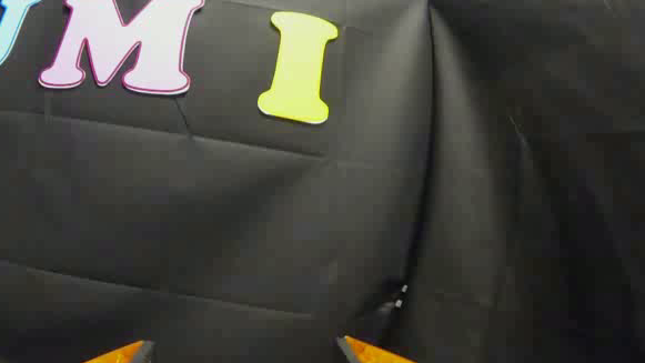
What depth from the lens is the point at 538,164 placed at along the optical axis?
0.72 metres

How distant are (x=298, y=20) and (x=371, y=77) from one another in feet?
0.91

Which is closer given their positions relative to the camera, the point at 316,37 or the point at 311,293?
the point at 311,293

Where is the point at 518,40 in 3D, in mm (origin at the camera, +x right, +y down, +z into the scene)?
(538, -416, 791)

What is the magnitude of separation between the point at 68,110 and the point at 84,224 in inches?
12.59

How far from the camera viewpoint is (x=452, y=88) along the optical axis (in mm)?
988

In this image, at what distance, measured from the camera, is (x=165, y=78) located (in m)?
0.79

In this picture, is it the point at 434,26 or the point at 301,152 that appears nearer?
the point at 301,152

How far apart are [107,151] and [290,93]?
0.47 m

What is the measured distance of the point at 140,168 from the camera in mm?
738

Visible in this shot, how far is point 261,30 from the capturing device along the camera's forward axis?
0.90 metres

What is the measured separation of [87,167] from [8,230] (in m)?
0.27

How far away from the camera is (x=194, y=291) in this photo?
0.74m

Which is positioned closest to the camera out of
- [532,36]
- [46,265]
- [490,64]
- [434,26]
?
[46,265]

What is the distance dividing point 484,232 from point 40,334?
3.581 feet

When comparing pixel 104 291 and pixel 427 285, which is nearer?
pixel 104 291

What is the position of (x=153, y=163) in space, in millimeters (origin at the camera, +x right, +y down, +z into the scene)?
(-374, -48, 750)

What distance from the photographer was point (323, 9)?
3.225ft

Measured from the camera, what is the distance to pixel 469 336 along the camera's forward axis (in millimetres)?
746

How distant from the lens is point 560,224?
639mm

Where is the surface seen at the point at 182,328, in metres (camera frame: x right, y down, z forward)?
(-0.305, 0.386, 0.722)

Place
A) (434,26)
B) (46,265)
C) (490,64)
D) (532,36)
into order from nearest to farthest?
1. (46,265)
2. (532,36)
3. (490,64)
4. (434,26)

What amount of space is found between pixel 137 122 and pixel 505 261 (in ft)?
3.00
